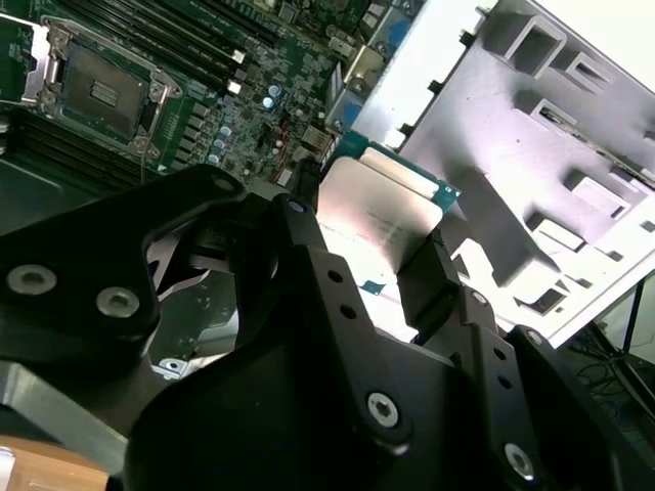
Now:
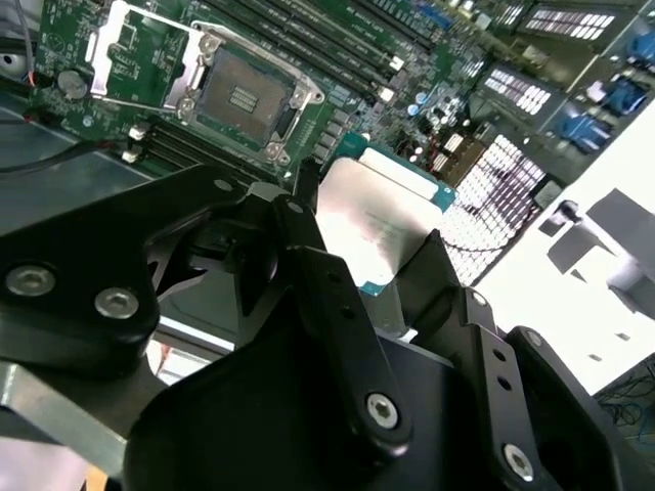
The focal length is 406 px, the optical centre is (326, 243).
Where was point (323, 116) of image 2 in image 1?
[185, 109]
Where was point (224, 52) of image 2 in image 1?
[76, 46]
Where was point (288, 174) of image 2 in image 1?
[163, 168]
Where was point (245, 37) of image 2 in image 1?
[95, 31]
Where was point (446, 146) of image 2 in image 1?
[304, 138]
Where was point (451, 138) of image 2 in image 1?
[308, 130]
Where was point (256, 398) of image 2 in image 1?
on the gripper
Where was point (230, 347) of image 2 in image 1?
hidden
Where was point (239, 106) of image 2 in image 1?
[102, 100]
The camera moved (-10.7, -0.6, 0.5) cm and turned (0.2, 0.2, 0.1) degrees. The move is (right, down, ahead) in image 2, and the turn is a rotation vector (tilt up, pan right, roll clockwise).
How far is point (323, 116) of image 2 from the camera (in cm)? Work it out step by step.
In image 1: (185, 109)
Lens distortion: small
With the camera's turn undone = (185, 109) rotated by (-0.2, -0.2, -0.1) degrees = (183, 111)
Shift in x = 183 - 323 = -140 px
Pixels from centre = 183 - 326 = -143 px
Depth = (focal length * move right - pixels from centre * move ahead) / shift = (406 * (-10.7) - (-143) * 0.5) / (-140) = (-4344.2 - (-71.5)) / (-140) = -4272.7 / (-140) = 30.5 cm
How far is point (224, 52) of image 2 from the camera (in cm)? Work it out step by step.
In image 1: (76, 46)
Lens distortion: small
With the camera's turn undone = (76, 46) rotated by (-0.2, -0.2, -0.1) degrees = (74, 48)
Shift in x = 74 - 224 = -150 px
Pixels from centre = 74 - 326 = -252 px
Depth = (focal length * move right - pixels from centre * move ahead) / shift = (406 * (-10.7) - (-252) * 0.5) / (-150) = (-4344.2 - (-126)) / (-150) = -4218.2 / (-150) = 28.1 cm
